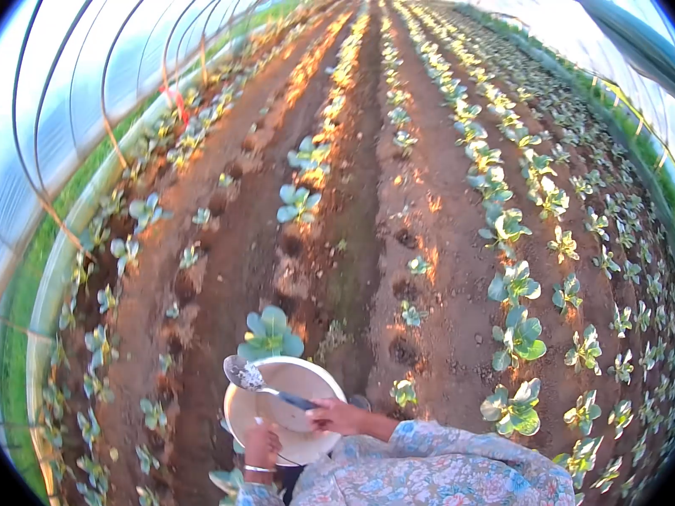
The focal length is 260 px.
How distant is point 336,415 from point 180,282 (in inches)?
56.01

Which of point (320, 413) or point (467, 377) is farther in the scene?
point (467, 377)

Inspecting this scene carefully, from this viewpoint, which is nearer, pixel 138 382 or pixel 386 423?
pixel 386 423

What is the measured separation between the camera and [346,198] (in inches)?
72.58

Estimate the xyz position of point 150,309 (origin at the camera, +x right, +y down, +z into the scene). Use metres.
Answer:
(-1.266, 0.403, 1.395)

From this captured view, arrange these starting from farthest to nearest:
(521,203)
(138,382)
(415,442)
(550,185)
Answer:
(521,203) → (550,185) → (138,382) → (415,442)

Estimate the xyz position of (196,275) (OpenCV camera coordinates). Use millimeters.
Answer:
(-890, 147, 1458)

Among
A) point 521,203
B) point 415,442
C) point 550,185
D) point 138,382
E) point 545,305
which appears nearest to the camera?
point 415,442

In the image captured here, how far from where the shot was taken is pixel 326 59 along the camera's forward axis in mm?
2759

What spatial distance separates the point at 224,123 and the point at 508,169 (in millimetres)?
2839

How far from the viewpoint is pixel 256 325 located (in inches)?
49.51

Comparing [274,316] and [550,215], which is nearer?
[274,316]

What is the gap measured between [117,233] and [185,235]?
781 mm

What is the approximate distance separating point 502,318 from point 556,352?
494 millimetres

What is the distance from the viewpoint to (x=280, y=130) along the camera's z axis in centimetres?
210.5

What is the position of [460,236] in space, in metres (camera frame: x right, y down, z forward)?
(0.843, -0.104, 1.631)

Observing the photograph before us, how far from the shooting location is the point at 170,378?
1133 millimetres

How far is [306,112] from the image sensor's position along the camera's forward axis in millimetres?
2191

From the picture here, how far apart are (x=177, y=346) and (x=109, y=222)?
1478mm

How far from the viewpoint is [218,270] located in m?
1.521

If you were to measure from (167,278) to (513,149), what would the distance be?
315.6 cm

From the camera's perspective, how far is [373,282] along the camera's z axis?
1.514 metres

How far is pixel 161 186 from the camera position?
180.7 centimetres
